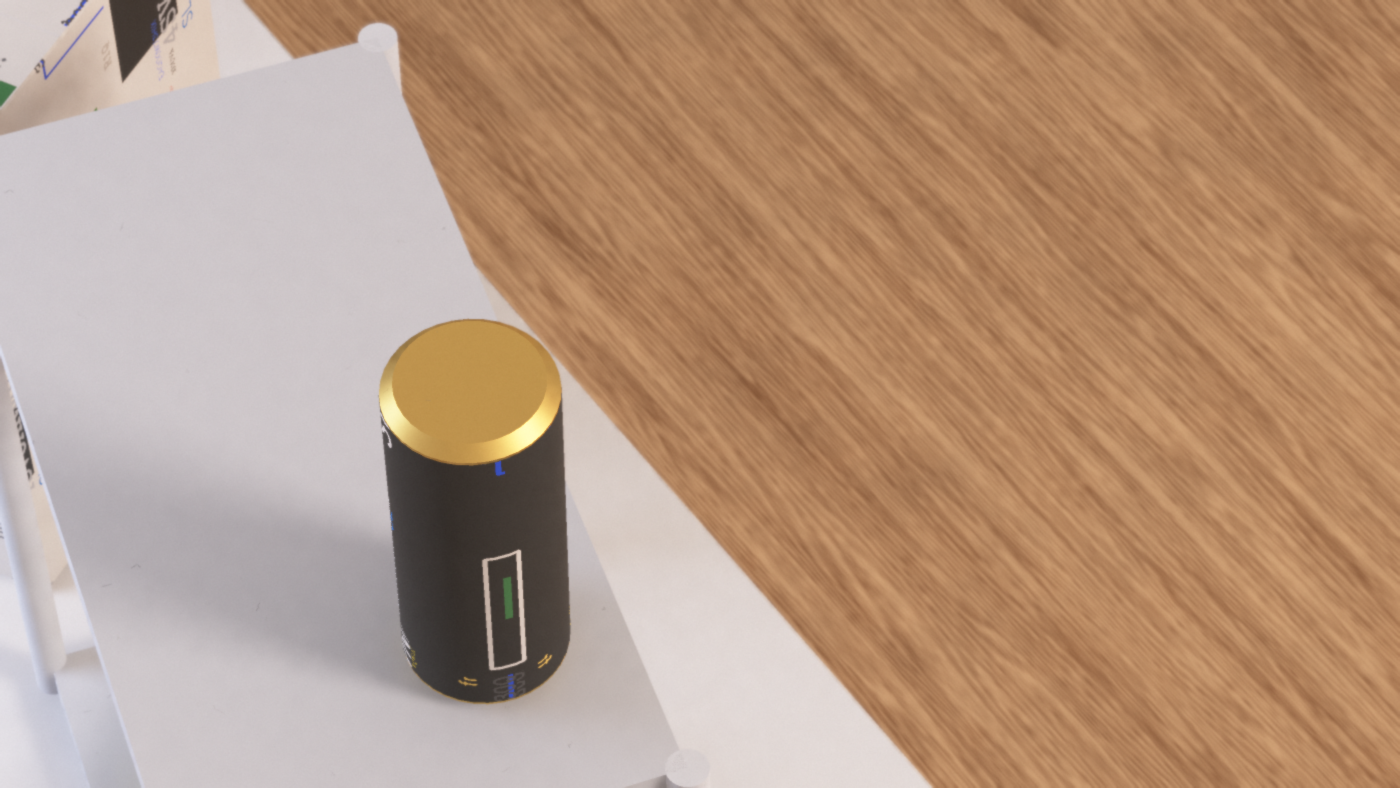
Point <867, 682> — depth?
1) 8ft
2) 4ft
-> 1
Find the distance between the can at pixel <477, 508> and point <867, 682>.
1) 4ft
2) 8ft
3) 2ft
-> 1
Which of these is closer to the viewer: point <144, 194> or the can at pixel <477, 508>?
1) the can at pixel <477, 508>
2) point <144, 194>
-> 1
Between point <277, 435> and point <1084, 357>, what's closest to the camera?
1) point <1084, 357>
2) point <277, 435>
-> 2
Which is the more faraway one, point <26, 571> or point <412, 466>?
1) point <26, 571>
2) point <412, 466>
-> 1
